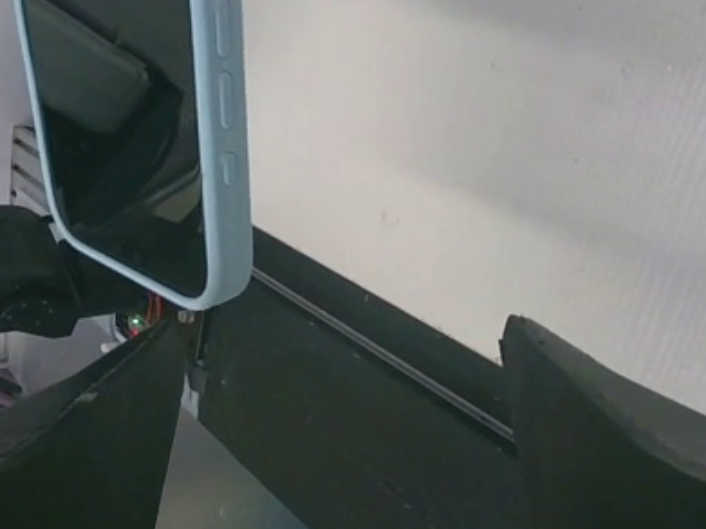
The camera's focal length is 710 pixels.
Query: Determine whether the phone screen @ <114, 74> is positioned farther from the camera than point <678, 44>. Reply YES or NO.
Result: NO.
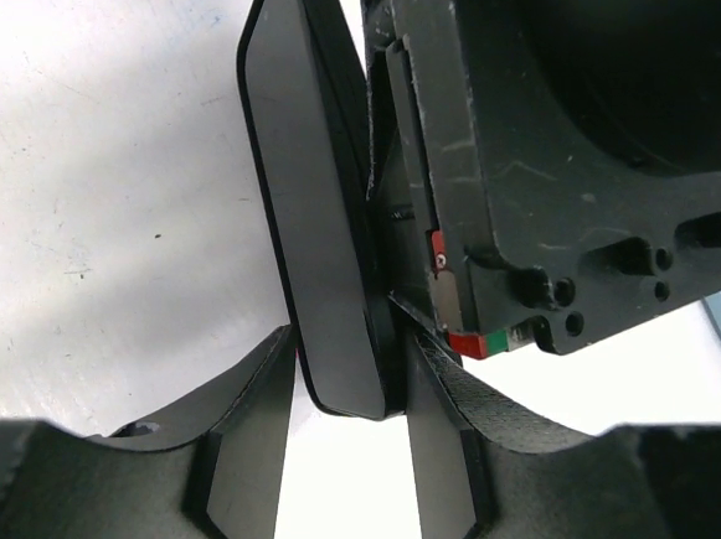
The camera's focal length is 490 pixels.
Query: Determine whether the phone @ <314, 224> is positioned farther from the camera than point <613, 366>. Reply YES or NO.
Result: NO.
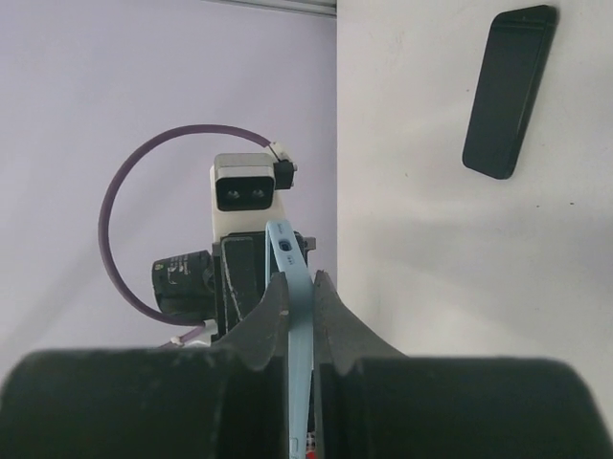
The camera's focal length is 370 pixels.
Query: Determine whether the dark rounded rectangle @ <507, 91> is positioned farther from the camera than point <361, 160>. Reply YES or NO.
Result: NO.
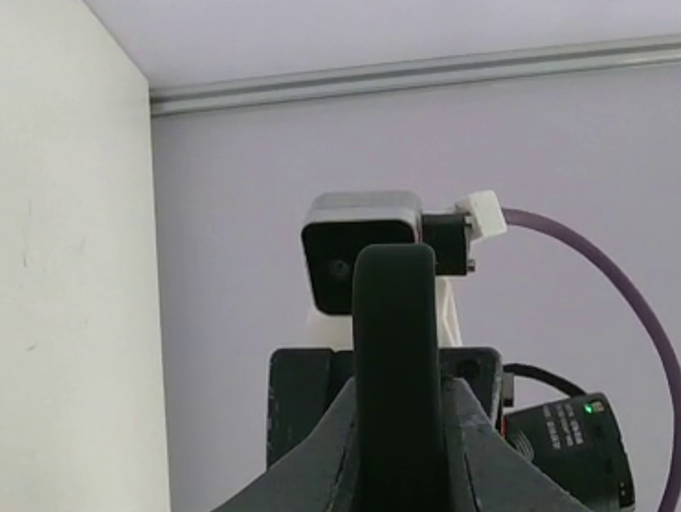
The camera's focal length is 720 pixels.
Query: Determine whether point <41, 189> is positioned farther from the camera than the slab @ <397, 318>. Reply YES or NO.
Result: YES.
